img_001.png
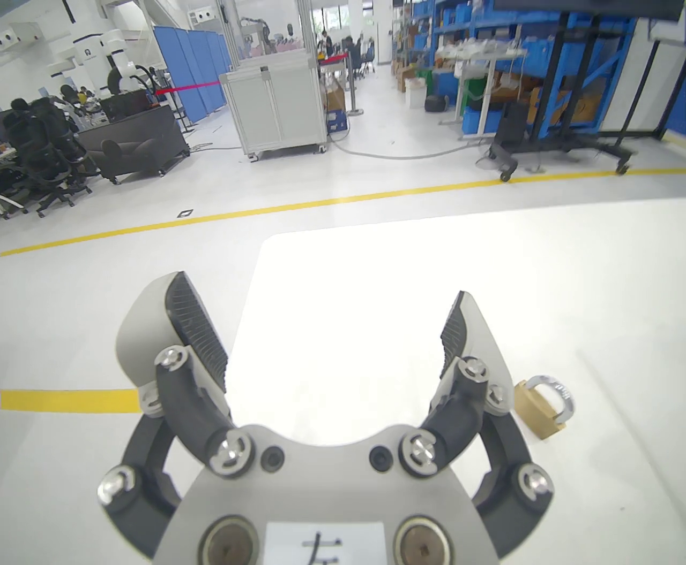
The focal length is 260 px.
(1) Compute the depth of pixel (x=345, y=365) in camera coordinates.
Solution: About 0.29 metres.
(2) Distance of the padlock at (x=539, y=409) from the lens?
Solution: Looks like 0.21 metres.
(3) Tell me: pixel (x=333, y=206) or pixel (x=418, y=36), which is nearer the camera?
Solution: Pixel (x=333, y=206) is in front.
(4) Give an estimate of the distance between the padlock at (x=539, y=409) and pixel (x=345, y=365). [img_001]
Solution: About 0.18 metres, straight-line.
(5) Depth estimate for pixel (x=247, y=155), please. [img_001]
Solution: It's about 3.03 metres away.
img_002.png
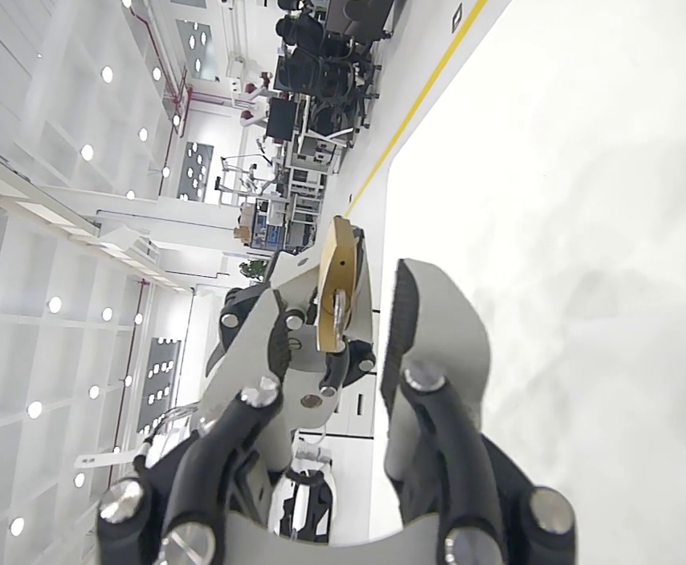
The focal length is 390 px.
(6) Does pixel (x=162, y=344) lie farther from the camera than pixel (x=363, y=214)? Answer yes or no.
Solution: yes
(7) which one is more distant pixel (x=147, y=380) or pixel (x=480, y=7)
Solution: Pixel (x=147, y=380), it's more distant.
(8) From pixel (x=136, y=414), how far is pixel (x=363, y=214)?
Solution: It's about 4.98 metres.
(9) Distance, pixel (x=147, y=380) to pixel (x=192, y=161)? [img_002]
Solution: About 3.73 metres, straight-line.
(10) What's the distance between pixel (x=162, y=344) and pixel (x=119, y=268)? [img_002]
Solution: I'd say 1.43 metres.
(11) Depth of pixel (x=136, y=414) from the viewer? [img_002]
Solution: 5.89 metres.
